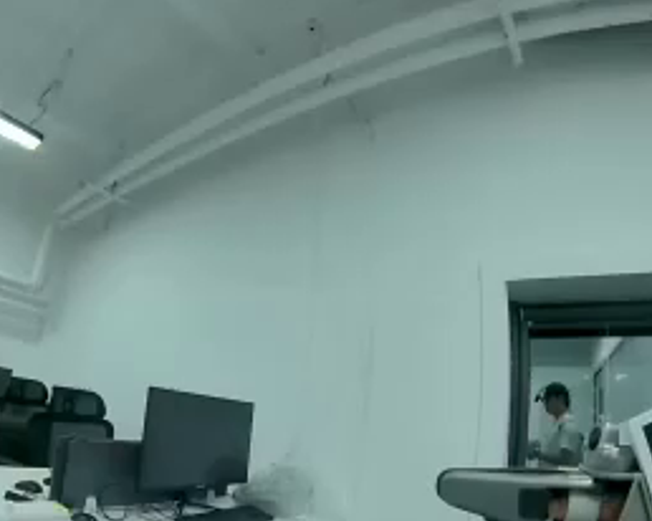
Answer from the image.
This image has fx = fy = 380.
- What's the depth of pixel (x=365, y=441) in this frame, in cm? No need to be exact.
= 152
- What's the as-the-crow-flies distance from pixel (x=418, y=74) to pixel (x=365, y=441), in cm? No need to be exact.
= 198
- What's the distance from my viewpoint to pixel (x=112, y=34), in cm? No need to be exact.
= 219
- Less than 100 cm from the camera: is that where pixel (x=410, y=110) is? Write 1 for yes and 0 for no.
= 0
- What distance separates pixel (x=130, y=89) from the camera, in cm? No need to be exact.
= 262
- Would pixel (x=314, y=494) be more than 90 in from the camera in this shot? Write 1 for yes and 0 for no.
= 0
